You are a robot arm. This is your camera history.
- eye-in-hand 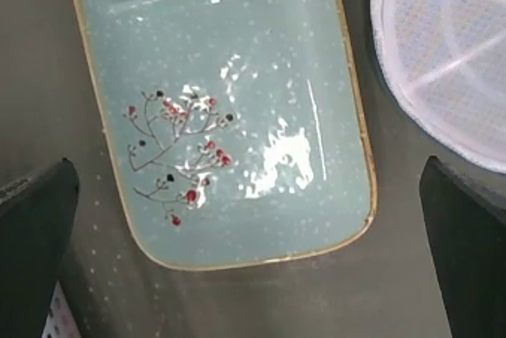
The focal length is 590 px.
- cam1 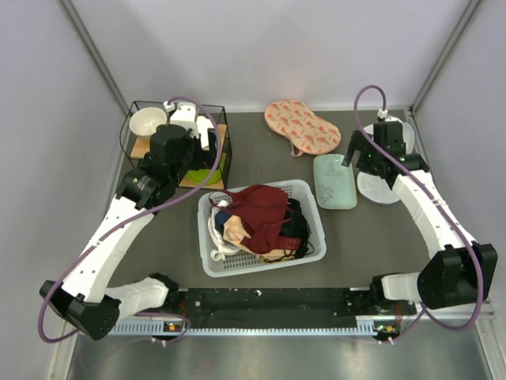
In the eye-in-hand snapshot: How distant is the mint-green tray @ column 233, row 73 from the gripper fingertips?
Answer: 16.9 centimeters.
